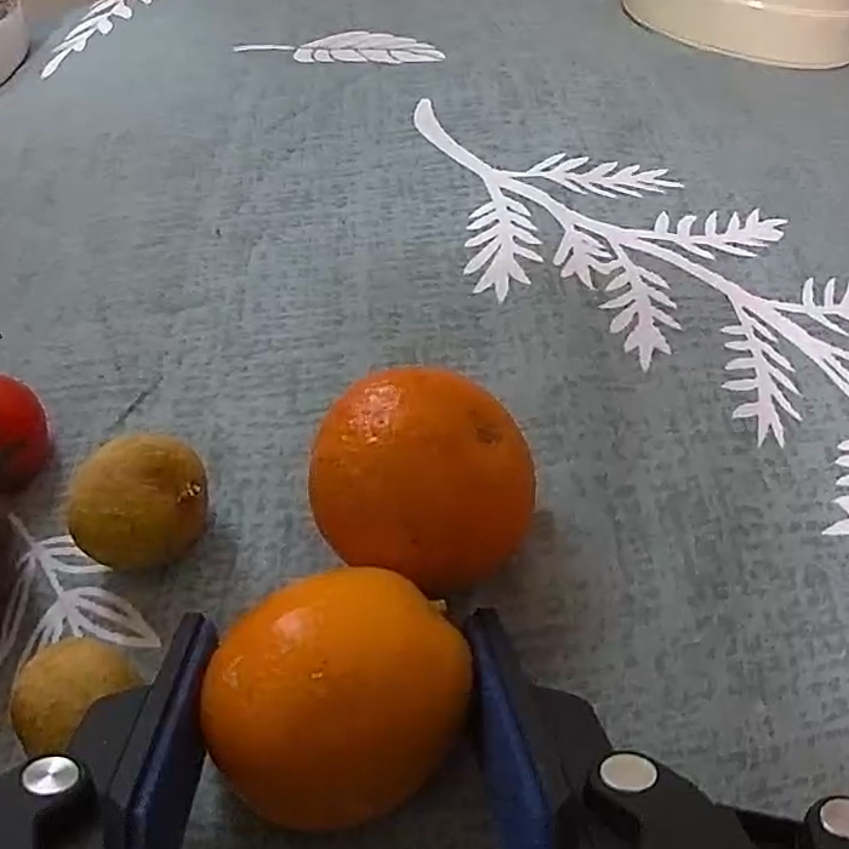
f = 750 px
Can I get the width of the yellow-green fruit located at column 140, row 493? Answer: 2.7cm
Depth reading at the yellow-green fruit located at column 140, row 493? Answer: 13.4cm
